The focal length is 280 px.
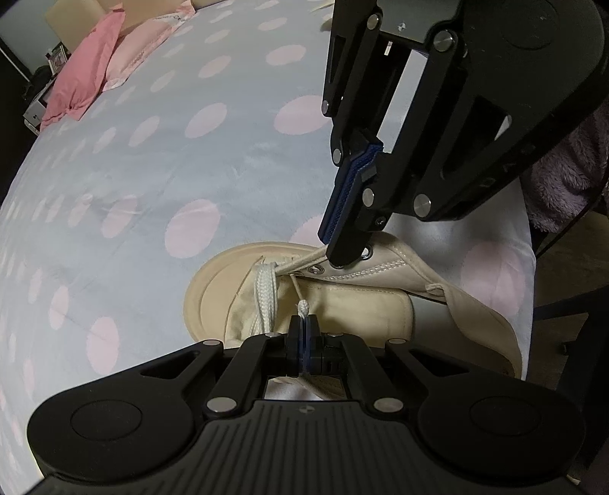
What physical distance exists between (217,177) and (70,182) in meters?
0.443

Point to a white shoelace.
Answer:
[303,307]

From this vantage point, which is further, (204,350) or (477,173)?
(204,350)

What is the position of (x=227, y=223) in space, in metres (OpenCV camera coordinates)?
(-0.081, -0.034, 0.287)

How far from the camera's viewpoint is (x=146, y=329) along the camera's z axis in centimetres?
26.3

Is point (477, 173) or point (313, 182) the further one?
point (313, 182)

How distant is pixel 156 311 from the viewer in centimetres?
26.8

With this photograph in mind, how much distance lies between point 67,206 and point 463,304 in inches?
25.36

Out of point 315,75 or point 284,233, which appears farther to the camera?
point 315,75

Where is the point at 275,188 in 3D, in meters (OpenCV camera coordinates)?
(-0.032, -0.069, 0.288)

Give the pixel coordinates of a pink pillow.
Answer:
(84,80)

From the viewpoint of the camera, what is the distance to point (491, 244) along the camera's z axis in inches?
8.44

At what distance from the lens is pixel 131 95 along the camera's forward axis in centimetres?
52.5

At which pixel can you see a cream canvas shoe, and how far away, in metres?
(343, 301), 0.180 metres

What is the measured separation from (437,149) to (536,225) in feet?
0.814

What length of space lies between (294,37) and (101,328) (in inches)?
22.24

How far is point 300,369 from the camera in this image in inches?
4.38

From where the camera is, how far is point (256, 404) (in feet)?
0.201

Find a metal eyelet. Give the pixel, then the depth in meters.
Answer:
[316,269], 0.172 meters

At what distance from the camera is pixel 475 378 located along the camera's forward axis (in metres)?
0.065

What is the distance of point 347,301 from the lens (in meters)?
0.179
